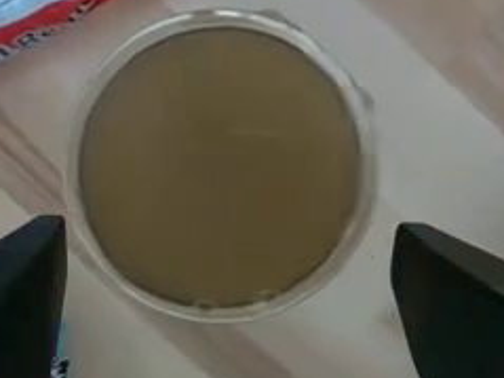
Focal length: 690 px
Wider than 10cm? I mean the round cup.
(A) Yes
(B) No

B

Say the depth of the round cup.
(A) 8.0cm
(B) 12.5cm

B

